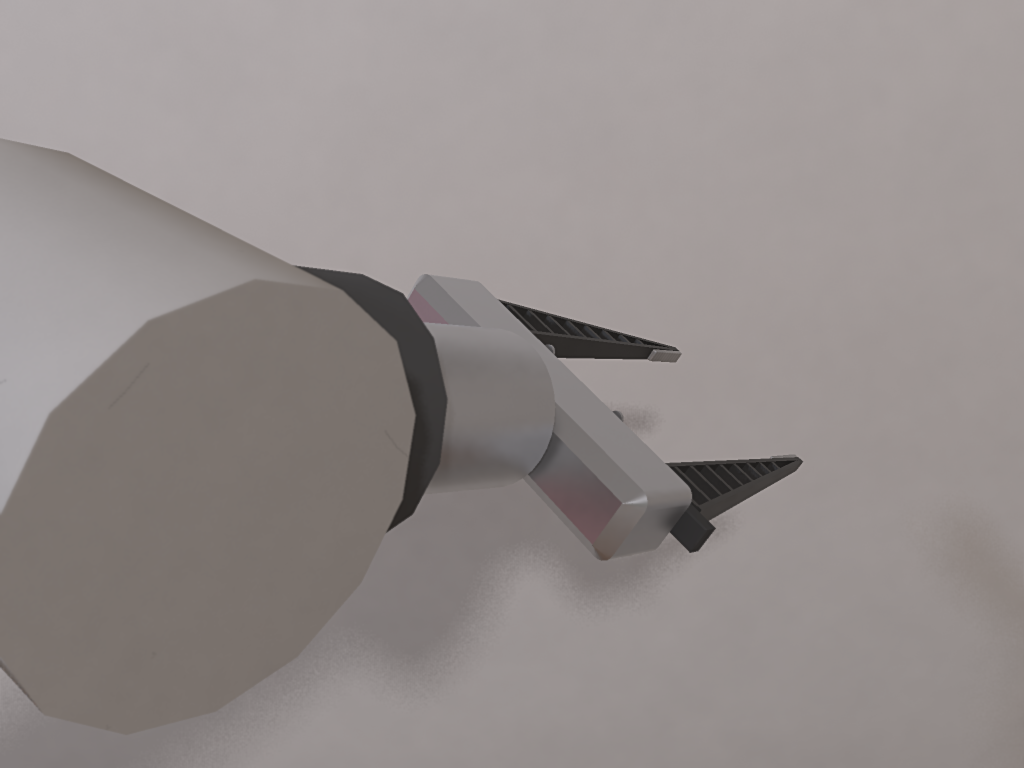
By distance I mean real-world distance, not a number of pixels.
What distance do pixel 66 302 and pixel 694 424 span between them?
52.0cm

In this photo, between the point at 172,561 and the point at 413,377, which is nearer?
the point at 172,561

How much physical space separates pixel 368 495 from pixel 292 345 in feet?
0.145

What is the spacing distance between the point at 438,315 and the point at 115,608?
17.3cm

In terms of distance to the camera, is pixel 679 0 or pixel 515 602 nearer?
pixel 679 0

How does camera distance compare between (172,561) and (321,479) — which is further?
(321,479)

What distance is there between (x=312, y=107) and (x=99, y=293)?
39.0 centimetres

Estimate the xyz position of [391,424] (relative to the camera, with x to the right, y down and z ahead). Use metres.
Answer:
(-0.024, 0.008, 0.221)

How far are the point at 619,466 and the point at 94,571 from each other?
0.526 feet

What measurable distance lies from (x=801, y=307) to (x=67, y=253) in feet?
1.639

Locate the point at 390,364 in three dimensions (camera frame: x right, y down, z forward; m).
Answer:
(-0.024, -0.004, 0.214)

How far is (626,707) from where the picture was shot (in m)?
0.789

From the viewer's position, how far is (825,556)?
0.726 m

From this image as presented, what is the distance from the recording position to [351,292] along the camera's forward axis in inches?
9.93

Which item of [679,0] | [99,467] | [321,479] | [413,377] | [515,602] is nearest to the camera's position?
[99,467]

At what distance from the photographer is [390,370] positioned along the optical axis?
0.703ft

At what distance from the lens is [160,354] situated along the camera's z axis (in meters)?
0.172

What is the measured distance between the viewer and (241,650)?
21.3 cm

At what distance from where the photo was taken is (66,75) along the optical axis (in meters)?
0.527

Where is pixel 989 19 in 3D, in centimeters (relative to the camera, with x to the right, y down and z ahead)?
(23.7, -18.1, 54.5)

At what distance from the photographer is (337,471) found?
214 millimetres

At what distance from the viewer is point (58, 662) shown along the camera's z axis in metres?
0.180

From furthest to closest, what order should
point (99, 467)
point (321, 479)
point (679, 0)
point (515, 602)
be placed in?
1. point (515, 602)
2. point (679, 0)
3. point (321, 479)
4. point (99, 467)
